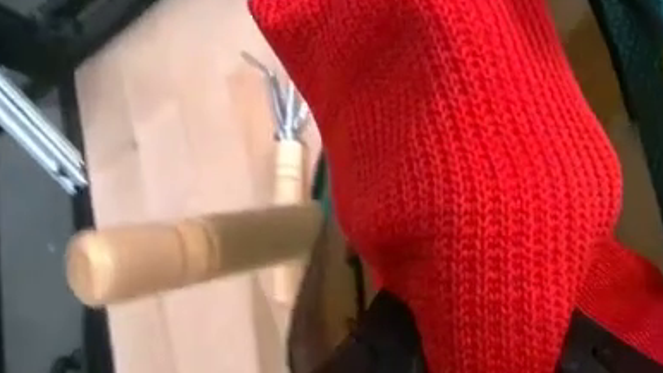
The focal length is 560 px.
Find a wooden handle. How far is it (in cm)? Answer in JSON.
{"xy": [131, 262], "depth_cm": 11.6}
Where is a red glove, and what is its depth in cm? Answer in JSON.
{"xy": [409, 31], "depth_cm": 7.8}
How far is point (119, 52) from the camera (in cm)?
43.7
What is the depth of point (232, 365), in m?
0.313
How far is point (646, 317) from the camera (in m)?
0.115
